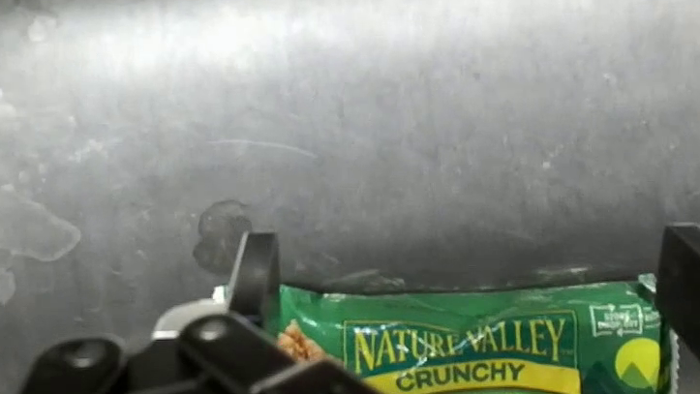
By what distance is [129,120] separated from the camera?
216 mm

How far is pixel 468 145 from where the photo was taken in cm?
21.4

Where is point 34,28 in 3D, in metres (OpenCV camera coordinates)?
(-0.096, -0.051, 0.211)

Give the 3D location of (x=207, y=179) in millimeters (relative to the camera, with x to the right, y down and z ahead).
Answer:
(-44, -5, 218)

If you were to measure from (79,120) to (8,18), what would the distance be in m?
0.037

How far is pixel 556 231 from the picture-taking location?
21.8 centimetres

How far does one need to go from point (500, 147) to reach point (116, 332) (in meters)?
0.135

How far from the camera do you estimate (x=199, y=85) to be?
0.700 feet

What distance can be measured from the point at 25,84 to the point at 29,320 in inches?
2.99

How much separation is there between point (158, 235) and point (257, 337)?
12.1 cm

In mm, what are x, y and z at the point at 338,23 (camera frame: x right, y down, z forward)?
(-4, -52, 209)

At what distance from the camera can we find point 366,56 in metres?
0.211

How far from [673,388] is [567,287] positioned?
39mm

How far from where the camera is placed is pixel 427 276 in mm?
222

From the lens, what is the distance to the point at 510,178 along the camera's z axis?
0.707ft

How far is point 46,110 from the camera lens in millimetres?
216

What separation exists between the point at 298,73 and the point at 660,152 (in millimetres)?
111

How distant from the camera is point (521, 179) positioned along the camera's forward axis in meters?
0.215
